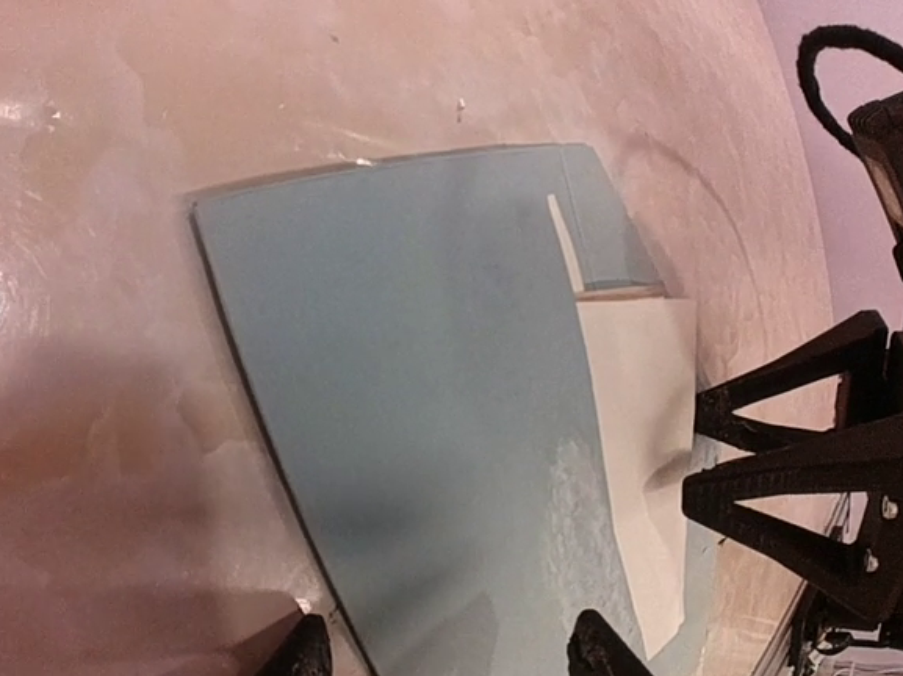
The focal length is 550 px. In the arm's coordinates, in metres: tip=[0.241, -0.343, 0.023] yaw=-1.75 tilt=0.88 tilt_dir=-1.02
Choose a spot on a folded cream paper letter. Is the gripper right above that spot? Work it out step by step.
Folded cream paper letter: pixel (637, 442)
Spot straight below the gripper: (392, 613)
Gap right in the image ~ 0.095 m
Gap up in the image ~ 0.030 m
Image right, in the arm's axes = (cos(yaw), sin(yaw)) = (cos(-1.75), sin(-1.75)) = (-0.178, -0.984)
Image up, in the arm's axes = (-sin(yaw), cos(yaw)) = (0.984, -0.178)
Move = gap right * image right + gap up * image up = 0.095 * (-0.178, -0.984) + 0.030 * (0.984, -0.178) = (0.013, -0.099) m
New position = tip + move = (0.241, -0.343) + (0.013, -0.099) = (0.254, -0.442) m
Length of the move = sqrt(0.013**2 + (-0.099)**2) = 0.100 m
Lined up (within 0.02 m)? 0.100 >= 0.02, so no
